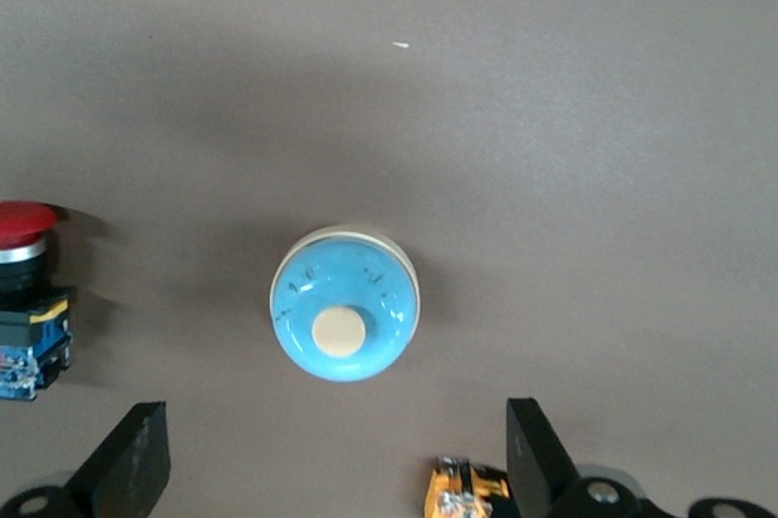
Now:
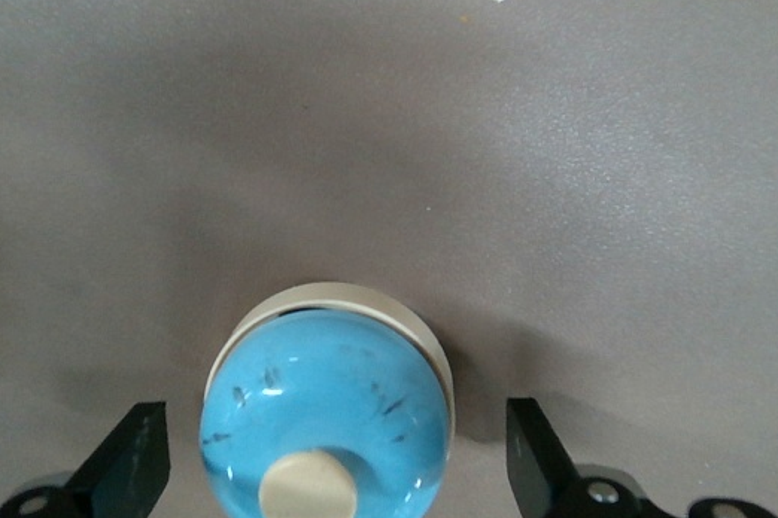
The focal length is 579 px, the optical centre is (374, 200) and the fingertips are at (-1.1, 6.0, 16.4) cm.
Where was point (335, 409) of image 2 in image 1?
[347, 283]
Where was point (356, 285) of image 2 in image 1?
[352, 225]
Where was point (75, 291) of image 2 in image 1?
[184, 254]
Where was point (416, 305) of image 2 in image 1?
[388, 232]
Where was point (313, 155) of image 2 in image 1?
[312, 152]
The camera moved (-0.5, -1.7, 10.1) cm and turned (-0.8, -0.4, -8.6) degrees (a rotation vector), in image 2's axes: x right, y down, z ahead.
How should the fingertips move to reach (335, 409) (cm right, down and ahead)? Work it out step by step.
Match in image 1: (347, 283)
Lens distortion: small
Corrected for the turn = (347, 283) rotated by (0.8, 0.4, 8.6) degrees = (340, 270)
Shift in y = 270 − 409 = -139 px
Pixels from centre = 270 − 200 = 70 px
Depth = (focal length × move down − pixels from centre × move ahead) / shift = (579 × (-1.7) − 70 × 10.1) / (-139) = (-984.3 − 707) / (-139) = -1691.3 / (-139) = 12.2 cm
Right of the camera = (x − centre x) × depth / focal length = (335 − 374) × 12.2 / 579 = -0.8 cm
Down from the camera = (y − centre y) × depth / focal length = (409 − 200) × 12.2 / 579 = 4.4 cm
From the fingertips = (right, down, depth) − fingertips = (-0.8, 4.4, 12.2) − (-1.1, 6.0, 16.4) = (0.3, -1.6, -4.2) cm
Between the fingers? no
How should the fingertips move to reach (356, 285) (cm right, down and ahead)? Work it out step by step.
Match in image 1: (352, 225)
Lens distortion: small
Corrected for the turn = (352, 225) rotated by (0.8, 0.4, 8.6) degrees = (353, 214)
Shift in y = 214 − 285 = -71 px
Pixels from centre = 214 − 200 = 14 px
Depth = (focal length × move down − pixels from centre × move ahead) / shift = (579 × (-1.7) − 14 × 10.1) / (-71) = (-984.3 − 141.4) / (-71) = -1125.7 / (-71) = 15.9 cm
Right of the camera = (x − centre x) × depth / focal length = (356 − 374) × 15.9 / 579 = -0.5 cm
Down from the camera = (y − centre y) × depth / focal length = (285 − 200) × 15.9 / 579 = 2.3 cm
From the fingertips = (right, down, depth) − fingertips = (-0.5, 2.3, 15.9) − (-1.1, 6.0, 16.4) = (0.6, -3.7, -0.5) cm
Between the fingers? no
